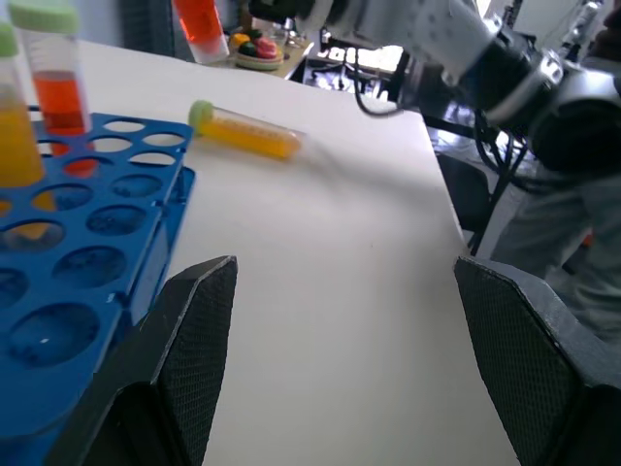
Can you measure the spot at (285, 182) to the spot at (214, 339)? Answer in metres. Around 0.275 meters, point to point.
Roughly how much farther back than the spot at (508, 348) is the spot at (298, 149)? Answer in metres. It's 0.335 meters deeper.
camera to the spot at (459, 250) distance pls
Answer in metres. It's about 0.296 meters away.
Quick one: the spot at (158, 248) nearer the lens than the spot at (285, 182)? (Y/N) Y
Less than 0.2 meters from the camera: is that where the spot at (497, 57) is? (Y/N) N
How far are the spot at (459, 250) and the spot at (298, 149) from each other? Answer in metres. approx 0.201 meters
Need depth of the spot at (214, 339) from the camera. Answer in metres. 0.083 meters, roughly.
